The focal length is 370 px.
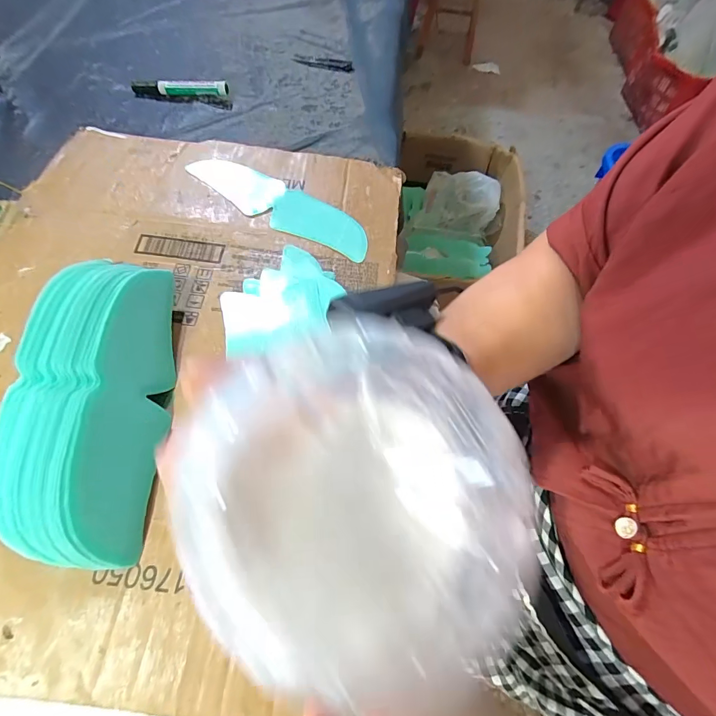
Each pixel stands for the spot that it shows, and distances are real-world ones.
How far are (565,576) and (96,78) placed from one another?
0.834m

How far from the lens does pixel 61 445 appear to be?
0.803ft

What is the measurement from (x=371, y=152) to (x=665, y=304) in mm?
415

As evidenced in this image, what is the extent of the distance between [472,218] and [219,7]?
777 millimetres

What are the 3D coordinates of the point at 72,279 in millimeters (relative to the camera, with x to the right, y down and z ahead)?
(-240, -66, 301)

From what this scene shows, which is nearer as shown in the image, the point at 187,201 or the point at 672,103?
the point at 187,201

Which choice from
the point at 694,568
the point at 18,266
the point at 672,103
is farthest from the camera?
the point at 672,103

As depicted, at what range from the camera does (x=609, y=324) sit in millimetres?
200

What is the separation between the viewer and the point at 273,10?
64.4cm

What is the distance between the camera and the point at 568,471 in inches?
9.33

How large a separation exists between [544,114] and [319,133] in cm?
167.5

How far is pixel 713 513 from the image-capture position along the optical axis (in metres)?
0.157

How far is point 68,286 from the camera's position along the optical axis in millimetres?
296

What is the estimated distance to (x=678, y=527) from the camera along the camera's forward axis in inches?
6.97

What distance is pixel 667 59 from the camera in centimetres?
139.5

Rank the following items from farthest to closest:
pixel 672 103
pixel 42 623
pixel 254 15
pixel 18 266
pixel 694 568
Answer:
pixel 672 103
pixel 254 15
pixel 18 266
pixel 42 623
pixel 694 568

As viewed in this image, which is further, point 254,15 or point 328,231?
point 254,15

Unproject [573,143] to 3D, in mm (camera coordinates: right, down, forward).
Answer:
(897, -896, 1570)

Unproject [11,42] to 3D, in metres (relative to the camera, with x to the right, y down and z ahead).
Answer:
(-0.559, -0.508, 0.576)

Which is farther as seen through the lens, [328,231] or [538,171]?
[538,171]

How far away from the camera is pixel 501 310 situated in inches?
9.41

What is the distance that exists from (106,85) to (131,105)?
0.060 metres

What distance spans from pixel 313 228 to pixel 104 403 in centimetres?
25.7
